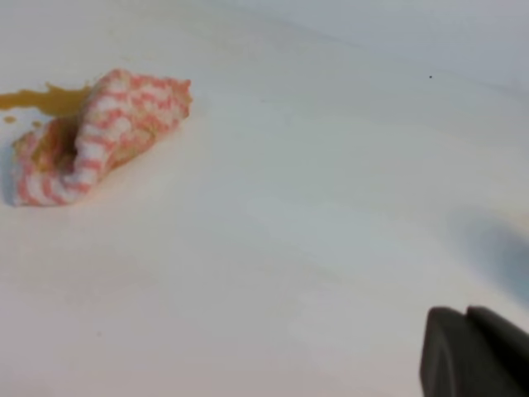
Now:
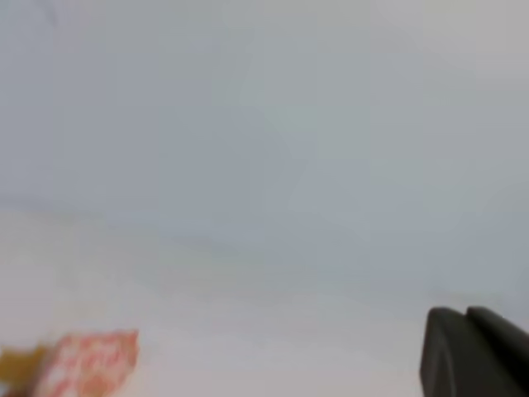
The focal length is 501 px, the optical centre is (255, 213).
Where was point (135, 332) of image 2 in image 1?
[186, 82]
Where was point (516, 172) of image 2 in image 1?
out of view
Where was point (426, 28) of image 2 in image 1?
out of view
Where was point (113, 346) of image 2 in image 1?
[165, 91]
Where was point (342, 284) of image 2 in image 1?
[409, 68]
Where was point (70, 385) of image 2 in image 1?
[123, 115]
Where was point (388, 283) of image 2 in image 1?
[458, 73]
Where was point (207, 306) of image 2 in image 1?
[261, 72]
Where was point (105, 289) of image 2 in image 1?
[153, 41]
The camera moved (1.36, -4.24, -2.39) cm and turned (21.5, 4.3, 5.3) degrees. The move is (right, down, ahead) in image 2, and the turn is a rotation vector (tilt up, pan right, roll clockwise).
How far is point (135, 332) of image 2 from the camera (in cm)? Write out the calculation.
In image 1: (186, 82)
Lens distortion: small
Corrected for the turn = (186, 82) rotated by (-21.5, -4.3, -5.3) degrees = (146, 281)
Parallax in y = 281 − 332 = -51 px
Pixels from centre = 281 − 213 = 68 px
Depth = (focal length × move down − pixels from centre × move ahead) ÷ parallax = (501 × (-4.24) − 68 × (-2.39)) ÷ (-51) = (-2124.24 − (-162.52)) ÷ (-51) = -1961.72 ÷ (-51) = 38.5 cm
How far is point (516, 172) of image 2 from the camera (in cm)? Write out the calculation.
In image 1: out of view, so can't triangulate
Depth ≈ 63.9 cm
